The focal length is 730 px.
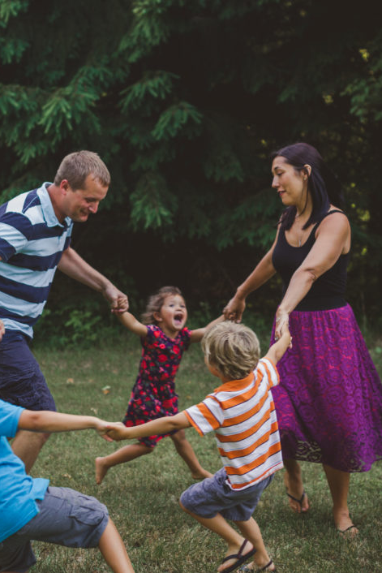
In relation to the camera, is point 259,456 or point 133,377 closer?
point 259,456

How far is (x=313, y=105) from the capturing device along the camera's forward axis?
1023 centimetres

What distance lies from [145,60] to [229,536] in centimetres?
769

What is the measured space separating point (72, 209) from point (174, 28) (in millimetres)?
6326

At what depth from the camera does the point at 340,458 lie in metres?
4.17

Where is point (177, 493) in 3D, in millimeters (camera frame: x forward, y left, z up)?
(5072, 96, -1414)

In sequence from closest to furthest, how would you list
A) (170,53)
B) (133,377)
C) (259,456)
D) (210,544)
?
1. (259,456)
2. (210,544)
3. (133,377)
4. (170,53)

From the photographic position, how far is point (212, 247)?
1146 cm

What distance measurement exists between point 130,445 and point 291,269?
157cm

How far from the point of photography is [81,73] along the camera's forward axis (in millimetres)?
9542

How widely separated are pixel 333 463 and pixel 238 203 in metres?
6.74

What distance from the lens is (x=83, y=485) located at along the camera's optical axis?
509cm

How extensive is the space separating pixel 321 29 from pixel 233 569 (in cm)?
793

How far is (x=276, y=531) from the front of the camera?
4.34 metres

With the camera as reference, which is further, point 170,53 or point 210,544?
point 170,53

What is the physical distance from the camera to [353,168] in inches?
451

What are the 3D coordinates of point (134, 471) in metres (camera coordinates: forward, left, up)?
(5.51, 0.43, -1.38)

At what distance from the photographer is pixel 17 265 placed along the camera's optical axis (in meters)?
3.78

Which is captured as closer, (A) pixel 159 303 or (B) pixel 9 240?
(B) pixel 9 240

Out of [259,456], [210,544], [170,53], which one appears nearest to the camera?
[259,456]

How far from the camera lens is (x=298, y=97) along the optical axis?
10057 mm

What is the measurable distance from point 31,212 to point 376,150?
28.6ft

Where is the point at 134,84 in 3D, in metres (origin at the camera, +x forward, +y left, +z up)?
(9.80, 0.77, 2.73)
